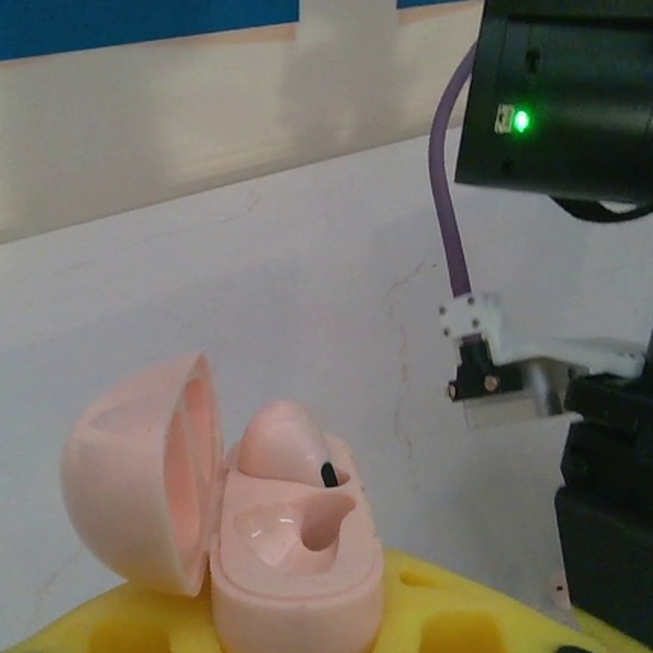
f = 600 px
Question: So between the lid and the seated earbud, which one is the smaller item in reality? Format: JSON
Answer: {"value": "seated earbud"}

Question: Toward which side of the frame must the seated earbud be moved to get to the lid? Say left or right. Format: JSON
Answer: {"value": "left"}

Question: In the photo, is the pink charging case near (288, 544) right or left of the lid? Format: JSON
Answer: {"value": "right"}

Question: which way does the seated earbud move in the image to get to the pink charging case near (288, 544), up or down? Format: JSON
Answer: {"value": "down"}

